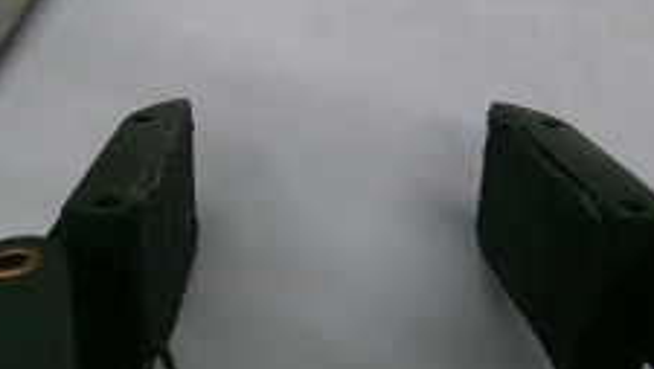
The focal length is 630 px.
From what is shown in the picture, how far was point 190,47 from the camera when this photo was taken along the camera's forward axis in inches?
4.54

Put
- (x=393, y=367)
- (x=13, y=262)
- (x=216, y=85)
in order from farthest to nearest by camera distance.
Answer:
1. (x=216, y=85)
2. (x=393, y=367)
3. (x=13, y=262)

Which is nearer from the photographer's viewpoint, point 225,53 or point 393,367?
point 393,367

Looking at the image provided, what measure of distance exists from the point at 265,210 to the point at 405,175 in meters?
0.023

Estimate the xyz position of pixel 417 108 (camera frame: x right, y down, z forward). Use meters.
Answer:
(0.015, -0.013, 0.110)

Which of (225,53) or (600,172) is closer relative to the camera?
(600,172)

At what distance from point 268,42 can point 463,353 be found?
0.209 ft

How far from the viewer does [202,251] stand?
0.313 feet

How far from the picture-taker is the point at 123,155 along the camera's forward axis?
0.078m

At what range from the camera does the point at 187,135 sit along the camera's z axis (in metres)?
0.091

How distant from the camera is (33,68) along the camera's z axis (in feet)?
0.361

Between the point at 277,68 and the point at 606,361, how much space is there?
0.069 m

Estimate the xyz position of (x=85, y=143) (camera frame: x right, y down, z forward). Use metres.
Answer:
(-0.040, -0.007, 0.102)

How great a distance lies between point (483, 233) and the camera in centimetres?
9.6

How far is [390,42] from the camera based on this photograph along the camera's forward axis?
0.119 m

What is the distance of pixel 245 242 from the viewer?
0.317 ft

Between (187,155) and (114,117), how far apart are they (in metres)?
0.023

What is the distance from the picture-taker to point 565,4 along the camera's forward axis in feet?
0.420

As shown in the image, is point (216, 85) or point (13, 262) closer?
point (13, 262)

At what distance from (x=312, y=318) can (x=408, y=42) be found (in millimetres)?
56

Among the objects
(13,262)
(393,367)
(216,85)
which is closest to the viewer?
(13,262)

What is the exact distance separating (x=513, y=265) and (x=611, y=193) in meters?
0.020

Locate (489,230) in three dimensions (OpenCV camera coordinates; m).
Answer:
(0.024, 0.007, 0.095)
